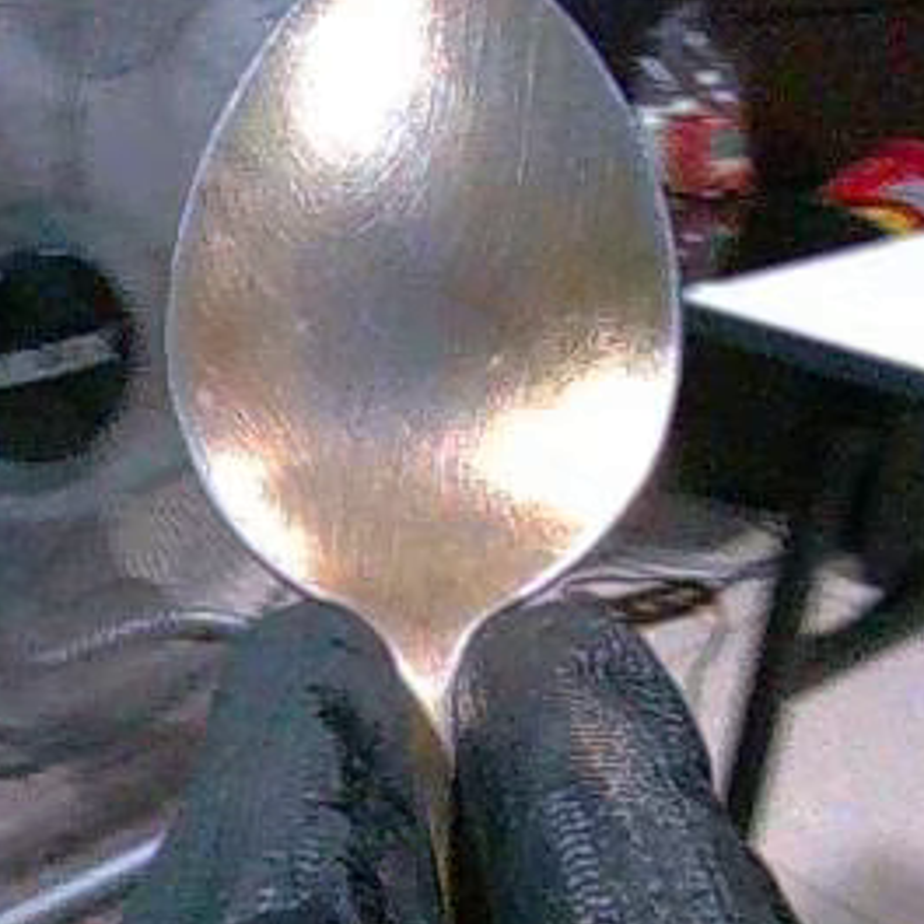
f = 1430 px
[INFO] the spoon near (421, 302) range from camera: 11.6 centimetres
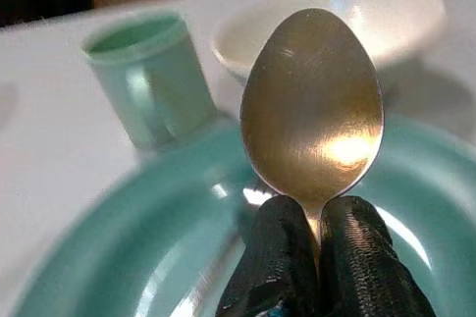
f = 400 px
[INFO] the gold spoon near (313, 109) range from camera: 11.9 centimetres
